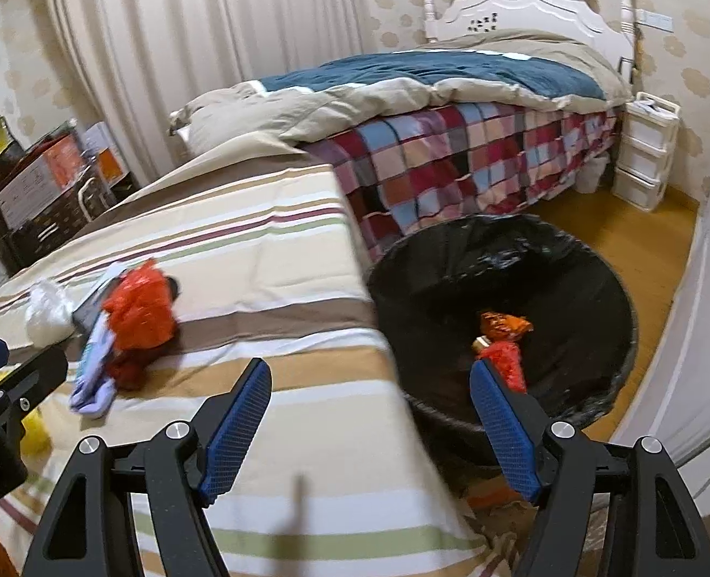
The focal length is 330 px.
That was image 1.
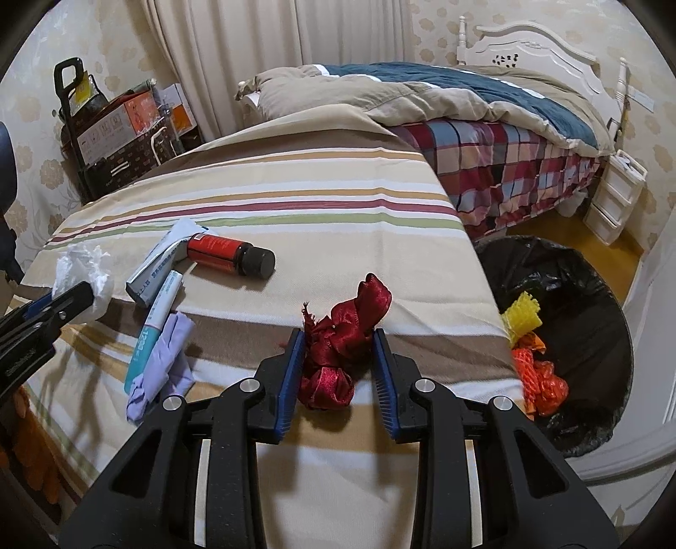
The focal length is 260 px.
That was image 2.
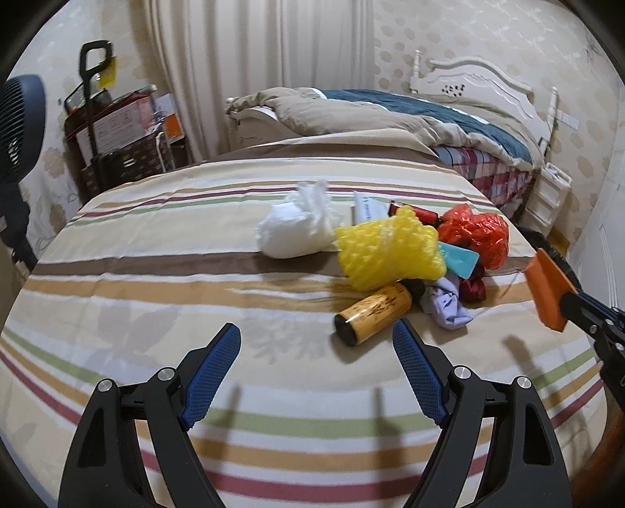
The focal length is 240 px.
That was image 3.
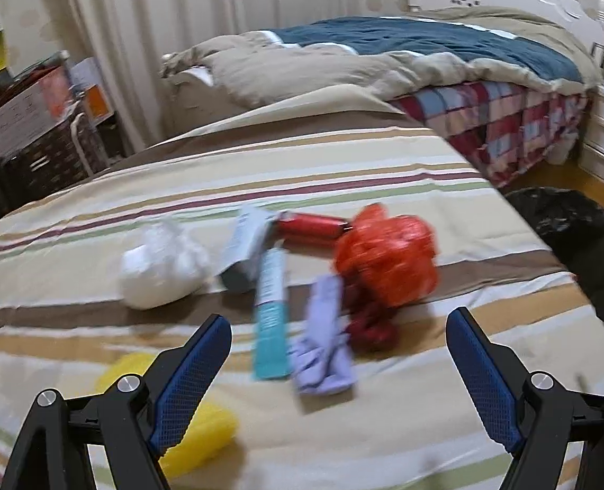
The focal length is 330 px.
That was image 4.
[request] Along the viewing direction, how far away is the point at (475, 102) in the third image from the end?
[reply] 0.425m
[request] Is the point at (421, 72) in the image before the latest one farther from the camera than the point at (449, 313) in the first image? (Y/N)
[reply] Y
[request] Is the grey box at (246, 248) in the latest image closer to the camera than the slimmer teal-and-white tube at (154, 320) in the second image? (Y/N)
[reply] N
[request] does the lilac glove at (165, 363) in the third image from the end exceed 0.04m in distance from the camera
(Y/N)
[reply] Y
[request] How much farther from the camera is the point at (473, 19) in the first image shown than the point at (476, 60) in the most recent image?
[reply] 1.049m
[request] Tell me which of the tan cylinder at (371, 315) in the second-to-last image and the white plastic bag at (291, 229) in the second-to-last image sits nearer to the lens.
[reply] the tan cylinder
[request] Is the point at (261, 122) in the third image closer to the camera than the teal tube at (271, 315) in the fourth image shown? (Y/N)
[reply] N
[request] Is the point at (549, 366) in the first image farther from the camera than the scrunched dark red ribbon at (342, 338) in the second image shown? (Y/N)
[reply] Y
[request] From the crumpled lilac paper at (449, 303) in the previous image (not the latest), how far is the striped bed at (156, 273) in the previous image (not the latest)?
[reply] 0.250m
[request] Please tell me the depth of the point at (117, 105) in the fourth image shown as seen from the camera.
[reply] 1.536m
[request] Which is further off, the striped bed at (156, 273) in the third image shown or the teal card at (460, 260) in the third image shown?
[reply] the striped bed
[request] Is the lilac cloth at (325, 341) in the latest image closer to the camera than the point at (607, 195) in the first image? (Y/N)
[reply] Y
